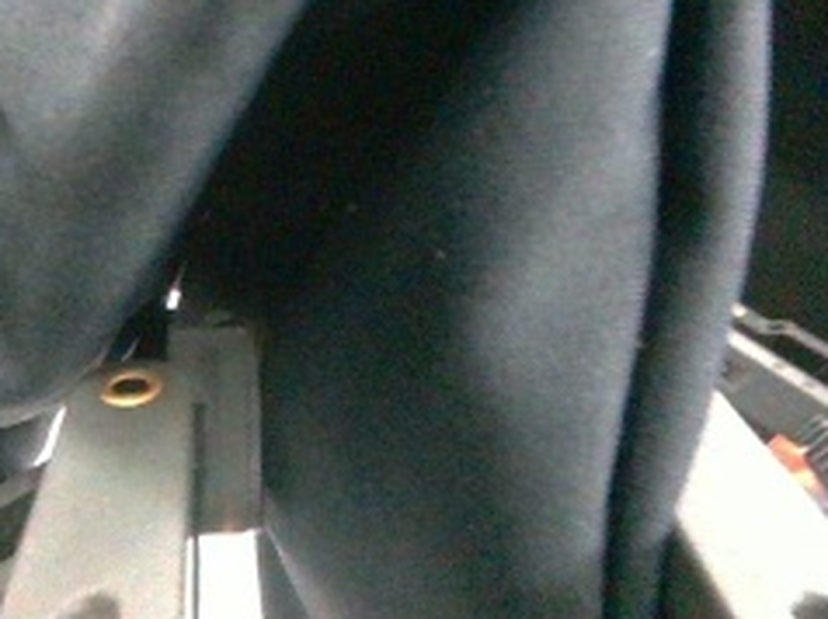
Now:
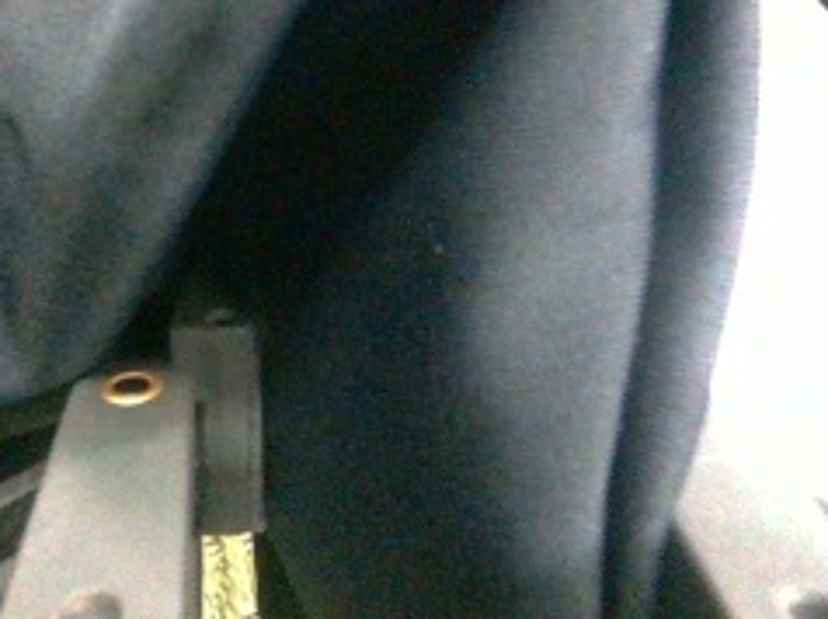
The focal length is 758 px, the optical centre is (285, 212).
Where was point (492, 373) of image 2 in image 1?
moved
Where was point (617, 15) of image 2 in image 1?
moved
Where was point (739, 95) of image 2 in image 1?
moved
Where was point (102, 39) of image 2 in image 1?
moved
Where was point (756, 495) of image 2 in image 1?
on the gripper
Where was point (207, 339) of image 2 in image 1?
moved
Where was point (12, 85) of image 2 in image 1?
moved
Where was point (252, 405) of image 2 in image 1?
moved
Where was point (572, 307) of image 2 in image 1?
moved
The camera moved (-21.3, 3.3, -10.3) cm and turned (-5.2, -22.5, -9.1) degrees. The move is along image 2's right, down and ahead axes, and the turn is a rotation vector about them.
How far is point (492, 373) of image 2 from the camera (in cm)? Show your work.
In image 1: it moved, so can't triangulate
Estimated depth ≈ 5.9 cm
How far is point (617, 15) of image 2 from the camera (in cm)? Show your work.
In image 1: it moved, so can't triangulate
Estimated depth ≈ 5.4 cm
